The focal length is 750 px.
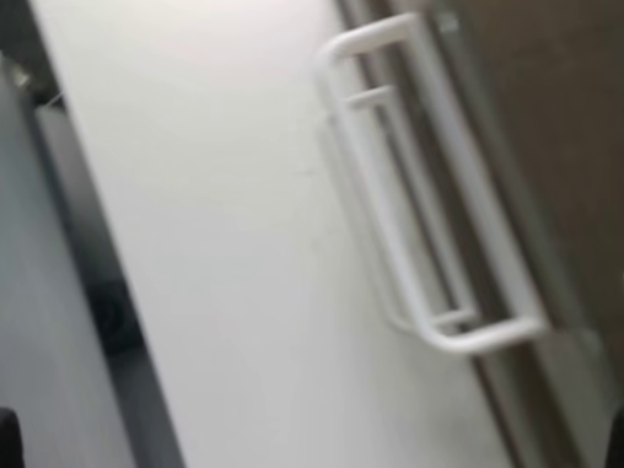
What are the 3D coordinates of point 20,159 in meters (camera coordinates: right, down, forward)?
(-0.226, -0.058, 0.577)

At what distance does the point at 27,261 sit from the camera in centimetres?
56.1

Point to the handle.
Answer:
(485, 334)

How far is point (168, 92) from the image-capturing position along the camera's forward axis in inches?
15.17

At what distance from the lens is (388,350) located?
0.37 metres

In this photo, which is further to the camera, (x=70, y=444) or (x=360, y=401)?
(x=70, y=444)

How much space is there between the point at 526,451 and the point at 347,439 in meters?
0.08

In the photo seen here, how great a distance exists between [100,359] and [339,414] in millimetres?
262

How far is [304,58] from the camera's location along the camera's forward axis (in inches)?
15.07

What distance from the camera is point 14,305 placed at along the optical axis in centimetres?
55.6

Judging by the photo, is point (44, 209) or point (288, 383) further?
point (44, 209)

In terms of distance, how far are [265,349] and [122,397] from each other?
253mm

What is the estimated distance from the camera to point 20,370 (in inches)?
21.71

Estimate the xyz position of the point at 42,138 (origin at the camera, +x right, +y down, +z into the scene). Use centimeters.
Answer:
(-22.5, -8.0, 62.4)

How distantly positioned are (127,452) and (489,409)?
0.30m

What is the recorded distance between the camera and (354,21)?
1.131 ft

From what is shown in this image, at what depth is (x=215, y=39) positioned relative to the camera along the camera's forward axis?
0.39 meters

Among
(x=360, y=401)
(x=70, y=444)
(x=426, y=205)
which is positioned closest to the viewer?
(x=426, y=205)
